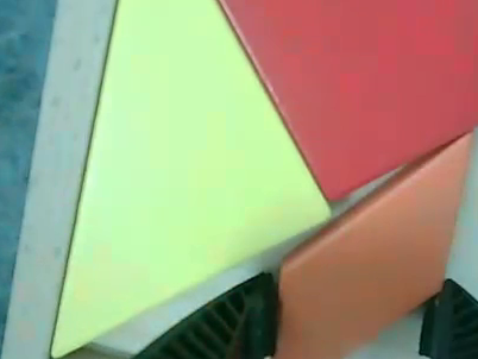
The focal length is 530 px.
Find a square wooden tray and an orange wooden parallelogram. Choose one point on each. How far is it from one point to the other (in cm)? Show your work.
Square wooden tray: pixel (35, 244), depth: about 11.5 cm
Orange wooden parallelogram: pixel (368, 266), depth: about 11.5 cm
Gap across the image: about 7.1 cm
Depth gap = 11.5 - 11.5 = 0.0 cm
Straight-line distance = sqrt(gap across the image^2 + depth gap^2) = sqrt(7.1^2 + 0.0^2) = 7.1 cm
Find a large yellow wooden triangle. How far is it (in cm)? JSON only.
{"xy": [184, 159], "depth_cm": 11.2}
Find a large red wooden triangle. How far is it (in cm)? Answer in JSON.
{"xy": [397, 54], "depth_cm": 10.6}
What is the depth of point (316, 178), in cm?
11.2
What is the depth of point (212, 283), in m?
0.121
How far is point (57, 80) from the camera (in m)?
0.106
